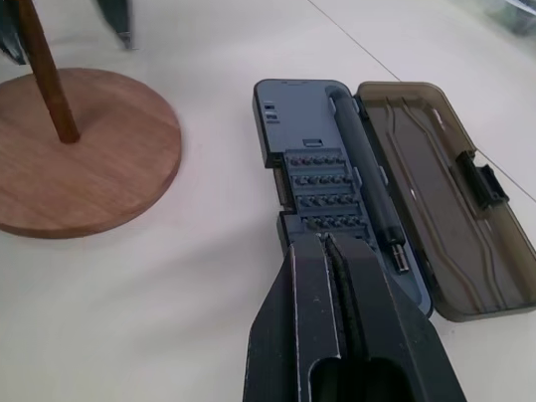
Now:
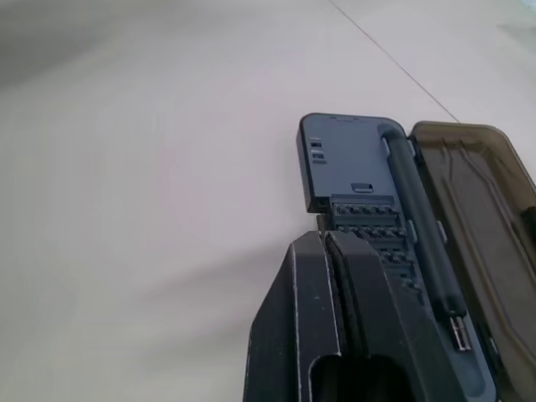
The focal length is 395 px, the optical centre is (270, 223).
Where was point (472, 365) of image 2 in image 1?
[411, 282]
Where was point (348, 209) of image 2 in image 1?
[300, 161]
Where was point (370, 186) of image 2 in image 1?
[320, 141]
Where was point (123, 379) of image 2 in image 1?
[109, 318]
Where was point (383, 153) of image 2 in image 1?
[330, 111]
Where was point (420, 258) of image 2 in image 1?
[365, 198]
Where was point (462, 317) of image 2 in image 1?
[402, 245]
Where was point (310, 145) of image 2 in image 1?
[264, 108]
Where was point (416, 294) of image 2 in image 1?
[362, 228]
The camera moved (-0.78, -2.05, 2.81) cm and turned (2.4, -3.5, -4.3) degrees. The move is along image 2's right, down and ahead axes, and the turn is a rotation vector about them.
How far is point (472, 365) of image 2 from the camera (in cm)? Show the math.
In image 1: (411, 282)
Lens distortion: small
With the camera's turn undone = (411, 282) rotated by (-2.4, 3.5, 4.3) degrees = (434, 312)
Disparity in y = 312 - 365 = -53 px
Pixels from centre = 312 - 223 = 89 px
Depth = (focal length * move down - pixels from centre * move ahead) / disparity = (395 * (-2.05) - 89 * 2.81) / (-53) = (-809.75 - 250.09) / (-53) = -1059.84 / (-53) = 20.0 cm
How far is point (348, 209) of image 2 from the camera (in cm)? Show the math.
In image 1: (300, 161)
Lens distortion: small
With the camera's turn undone = (300, 161) rotated by (-2.4, 3.5, 4.3) degrees = (328, 181)
Disparity in y = 181 - 209 = -28 px
Pixels from centre = 181 - 223 = -42 px
Depth = (focal length * move down - pixels from centre * move ahead) / disparity = (395 * (-2.05) - (-42) * 2.81) / (-28) = (-809.75 - (-118.02)) / (-28) = -691.73 / (-28) = 24.7 cm
